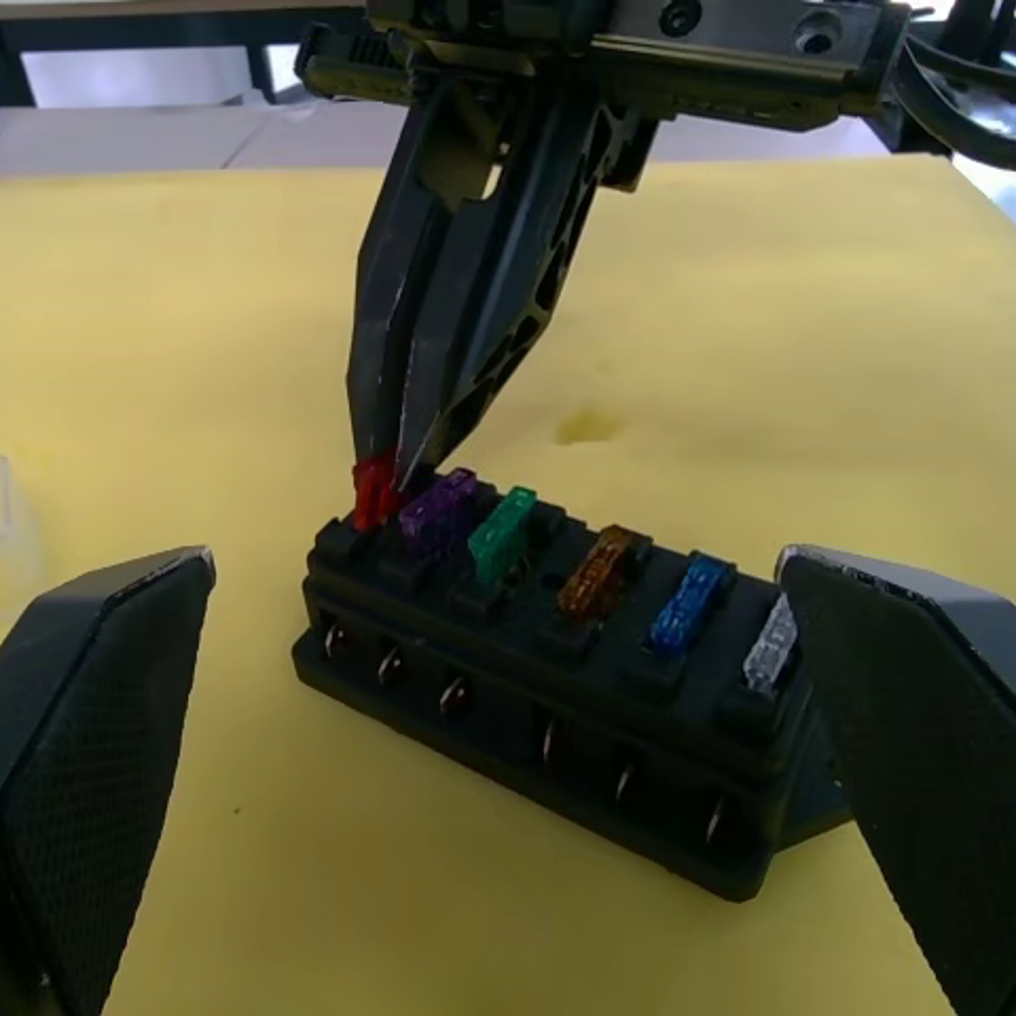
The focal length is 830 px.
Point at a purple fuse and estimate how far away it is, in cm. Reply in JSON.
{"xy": [439, 519], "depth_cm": 15.7}
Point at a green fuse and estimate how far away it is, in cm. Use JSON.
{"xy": [498, 540], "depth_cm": 15.1}
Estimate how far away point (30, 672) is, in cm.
6.7
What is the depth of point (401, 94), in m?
0.159
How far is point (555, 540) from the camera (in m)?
0.160
